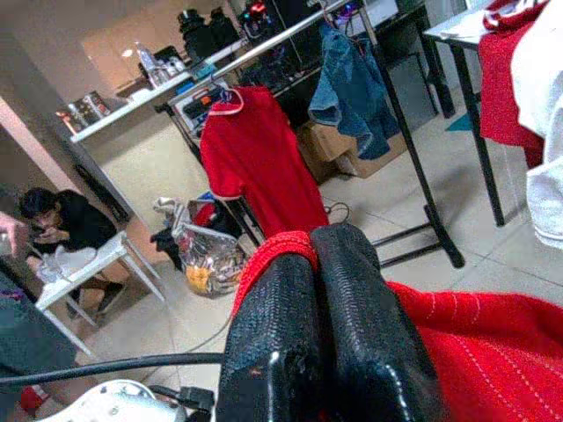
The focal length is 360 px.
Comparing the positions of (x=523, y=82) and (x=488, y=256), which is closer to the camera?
(x=523, y=82)

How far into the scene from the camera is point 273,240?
0.276 feet

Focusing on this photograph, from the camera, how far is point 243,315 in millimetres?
64

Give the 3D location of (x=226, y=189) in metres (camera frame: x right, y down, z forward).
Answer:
(-0.188, -0.065, 1.186)

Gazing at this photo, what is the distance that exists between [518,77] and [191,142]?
105.9 centimetres

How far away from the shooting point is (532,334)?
10.9cm

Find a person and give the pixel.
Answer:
(62, 224)

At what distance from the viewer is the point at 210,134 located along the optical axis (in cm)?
111.7

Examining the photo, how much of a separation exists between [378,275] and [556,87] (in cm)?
39.0

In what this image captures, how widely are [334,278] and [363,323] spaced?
0.044 feet

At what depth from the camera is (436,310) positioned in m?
0.102

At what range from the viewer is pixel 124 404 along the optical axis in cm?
22.1

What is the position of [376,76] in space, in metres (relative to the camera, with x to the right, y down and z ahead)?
(0.275, -0.391, 1.035)

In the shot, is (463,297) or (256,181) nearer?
(463,297)

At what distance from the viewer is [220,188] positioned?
1190mm

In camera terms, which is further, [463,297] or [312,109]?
[312,109]

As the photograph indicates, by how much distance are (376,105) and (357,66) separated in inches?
4.86

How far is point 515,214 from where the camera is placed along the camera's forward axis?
114.2 cm
